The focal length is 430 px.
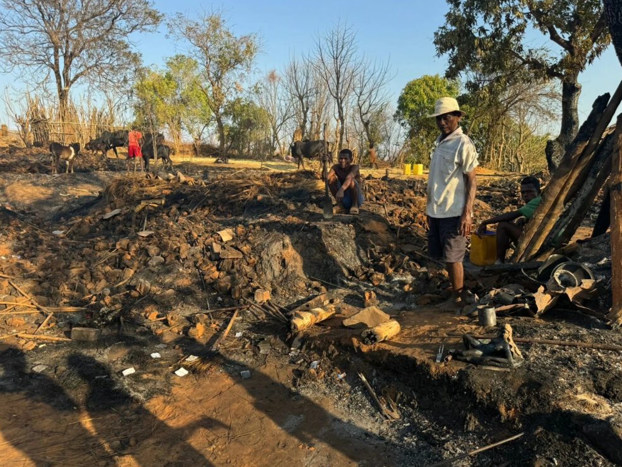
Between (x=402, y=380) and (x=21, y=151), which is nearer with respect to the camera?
(x=402, y=380)

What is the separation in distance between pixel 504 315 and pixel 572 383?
3.34ft

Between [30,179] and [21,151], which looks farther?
[21,151]

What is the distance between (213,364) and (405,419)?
1.68 metres

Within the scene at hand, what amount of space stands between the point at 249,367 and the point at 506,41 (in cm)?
1076

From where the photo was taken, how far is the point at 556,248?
14.4ft

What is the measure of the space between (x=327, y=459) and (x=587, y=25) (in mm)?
11454

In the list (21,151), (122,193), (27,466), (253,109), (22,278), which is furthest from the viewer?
(253,109)

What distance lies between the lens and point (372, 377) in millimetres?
3198

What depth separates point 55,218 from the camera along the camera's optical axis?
8.89 m

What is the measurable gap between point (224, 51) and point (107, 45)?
5876mm

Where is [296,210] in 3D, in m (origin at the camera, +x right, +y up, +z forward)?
(-0.22, 0.35, 6.60)

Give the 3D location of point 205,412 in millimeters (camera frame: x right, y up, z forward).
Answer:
(-732, -1244, 2999)

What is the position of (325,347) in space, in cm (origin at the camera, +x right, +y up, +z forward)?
(12, -95, 360)

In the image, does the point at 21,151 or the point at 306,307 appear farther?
the point at 21,151

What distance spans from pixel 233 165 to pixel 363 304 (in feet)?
45.6

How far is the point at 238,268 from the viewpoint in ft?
17.1

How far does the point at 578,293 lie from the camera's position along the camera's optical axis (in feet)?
11.0

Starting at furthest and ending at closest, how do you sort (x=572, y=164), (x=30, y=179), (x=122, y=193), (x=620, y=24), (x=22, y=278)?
(x=30, y=179) → (x=122, y=193) → (x=22, y=278) → (x=572, y=164) → (x=620, y=24)

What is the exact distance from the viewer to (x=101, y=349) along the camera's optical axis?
4.03 meters

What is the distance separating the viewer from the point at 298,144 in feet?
48.9

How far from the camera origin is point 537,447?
224 centimetres

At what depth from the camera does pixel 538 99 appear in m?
15.7
